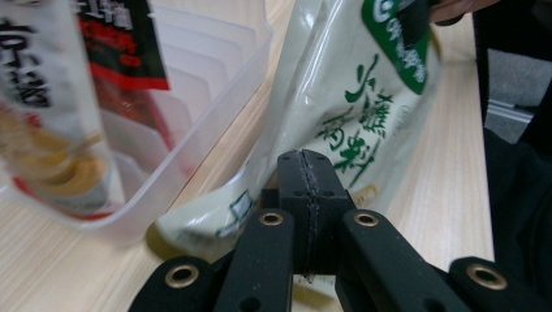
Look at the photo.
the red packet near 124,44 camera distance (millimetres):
139
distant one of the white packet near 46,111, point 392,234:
white packet near 46,111
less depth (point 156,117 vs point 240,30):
point 156,117
